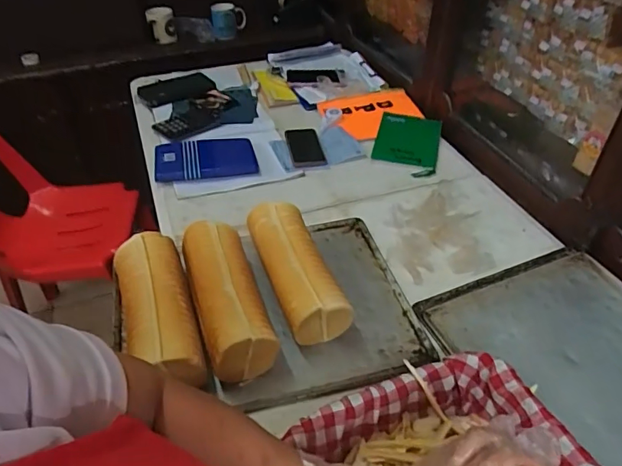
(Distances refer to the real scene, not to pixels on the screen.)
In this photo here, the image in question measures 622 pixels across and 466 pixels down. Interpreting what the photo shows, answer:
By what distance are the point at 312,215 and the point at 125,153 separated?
0.808 m

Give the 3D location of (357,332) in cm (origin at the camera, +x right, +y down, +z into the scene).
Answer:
(7.0, 15.2, 71.7)

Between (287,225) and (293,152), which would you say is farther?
(293,152)

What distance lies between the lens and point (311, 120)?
1.124 meters

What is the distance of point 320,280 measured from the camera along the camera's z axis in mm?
684

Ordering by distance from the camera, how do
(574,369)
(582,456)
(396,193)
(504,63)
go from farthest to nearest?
(504,63), (396,193), (574,369), (582,456)

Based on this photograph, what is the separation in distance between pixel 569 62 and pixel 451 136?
33.9cm

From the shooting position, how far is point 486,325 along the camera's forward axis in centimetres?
71.9

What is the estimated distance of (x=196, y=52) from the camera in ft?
4.879

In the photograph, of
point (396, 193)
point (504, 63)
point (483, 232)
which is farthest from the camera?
point (504, 63)

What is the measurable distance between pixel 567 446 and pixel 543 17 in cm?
78.5

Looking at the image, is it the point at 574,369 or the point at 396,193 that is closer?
the point at 574,369

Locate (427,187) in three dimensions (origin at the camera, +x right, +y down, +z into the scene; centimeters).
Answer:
(23.9, -9.4, 96.7)

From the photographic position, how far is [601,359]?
668 millimetres

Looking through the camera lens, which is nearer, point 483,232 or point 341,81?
point 483,232

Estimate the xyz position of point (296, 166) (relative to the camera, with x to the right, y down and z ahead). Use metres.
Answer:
(-0.031, -0.147, 1.033)

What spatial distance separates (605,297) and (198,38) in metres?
1.315

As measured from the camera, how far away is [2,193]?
1.230m

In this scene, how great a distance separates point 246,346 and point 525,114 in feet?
2.939

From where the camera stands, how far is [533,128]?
3.670ft

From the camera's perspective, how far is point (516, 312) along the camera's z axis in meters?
0.734

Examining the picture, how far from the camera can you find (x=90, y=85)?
1.358m

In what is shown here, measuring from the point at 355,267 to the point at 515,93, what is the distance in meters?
0.557
